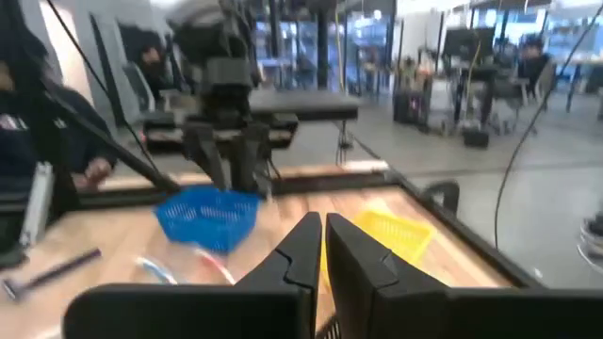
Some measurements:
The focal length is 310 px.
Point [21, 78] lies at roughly 51.0 cm from the camera.
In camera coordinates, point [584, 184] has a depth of 267.6 cm.
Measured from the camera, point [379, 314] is 5.4 cm away.
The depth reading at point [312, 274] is 6.4 cm.
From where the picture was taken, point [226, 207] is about 57.5 cm away.
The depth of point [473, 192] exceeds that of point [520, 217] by 42.3 cm.
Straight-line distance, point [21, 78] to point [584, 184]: 369.5 cm.
